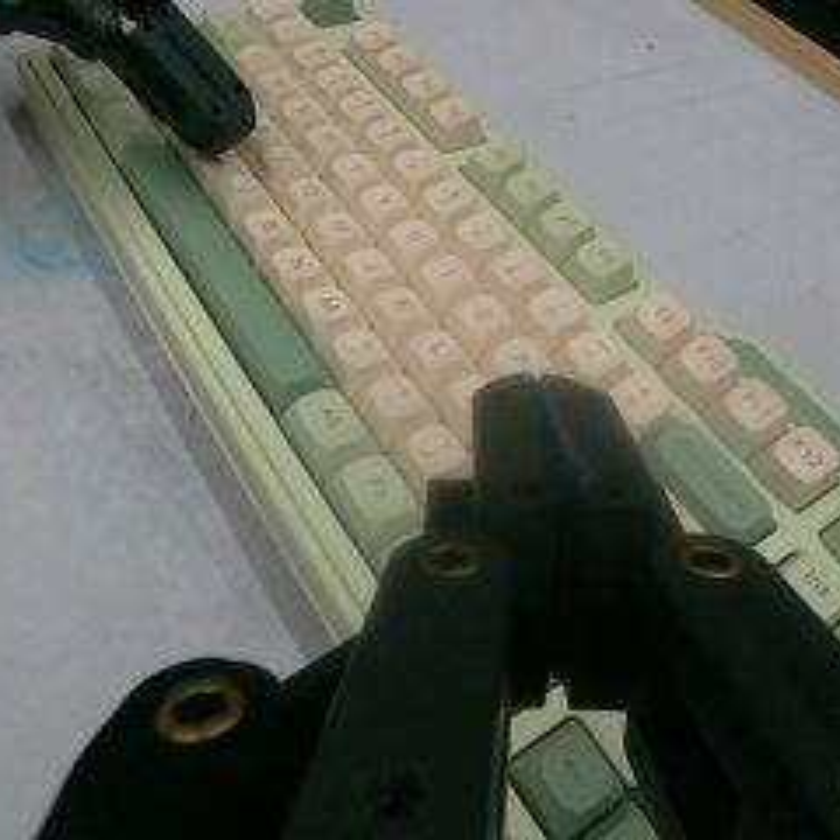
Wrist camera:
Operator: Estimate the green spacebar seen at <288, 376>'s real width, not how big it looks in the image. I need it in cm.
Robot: 1.7 cm
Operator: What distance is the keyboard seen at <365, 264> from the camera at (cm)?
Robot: 22.8 cm
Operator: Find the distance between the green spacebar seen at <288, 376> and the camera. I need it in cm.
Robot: 19.9 cm
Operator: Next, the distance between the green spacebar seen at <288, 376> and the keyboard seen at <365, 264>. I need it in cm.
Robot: 4.8 cm
